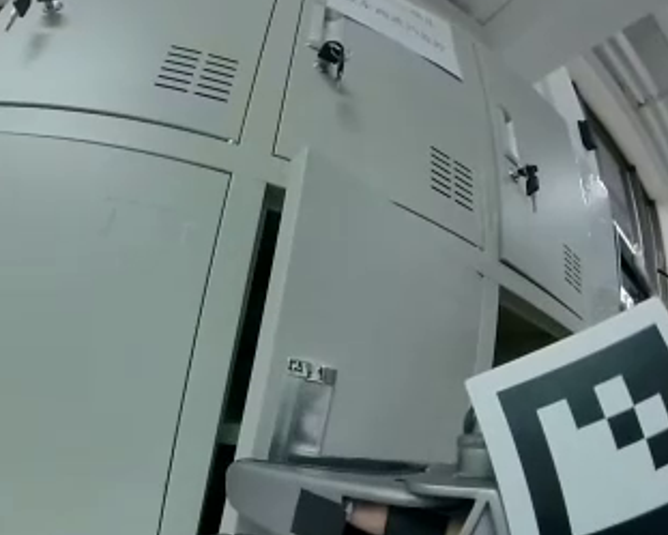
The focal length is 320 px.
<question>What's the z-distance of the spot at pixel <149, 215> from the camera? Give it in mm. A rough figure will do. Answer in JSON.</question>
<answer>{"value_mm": 227}</answer>
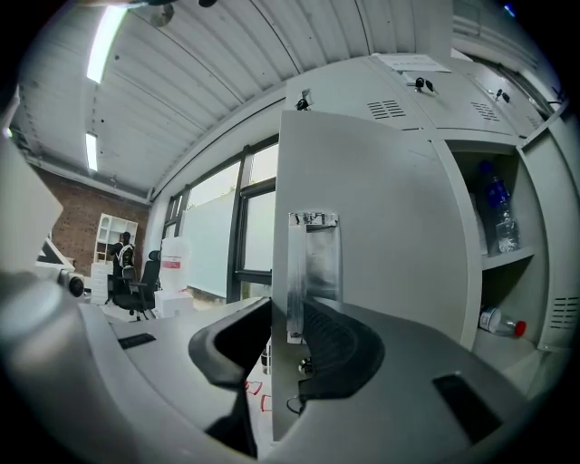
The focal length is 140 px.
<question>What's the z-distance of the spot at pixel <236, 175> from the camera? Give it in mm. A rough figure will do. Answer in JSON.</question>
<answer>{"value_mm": 1726}</answer>
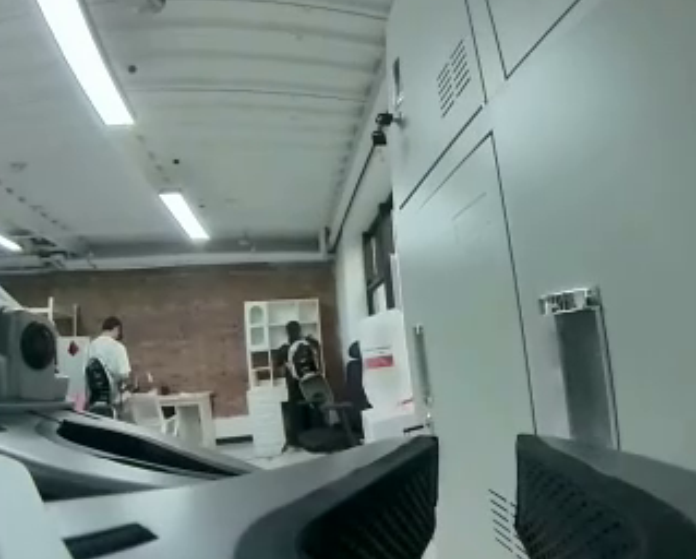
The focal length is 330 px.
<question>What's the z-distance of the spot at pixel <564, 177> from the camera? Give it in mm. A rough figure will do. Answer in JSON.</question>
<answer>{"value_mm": 156}</answer>
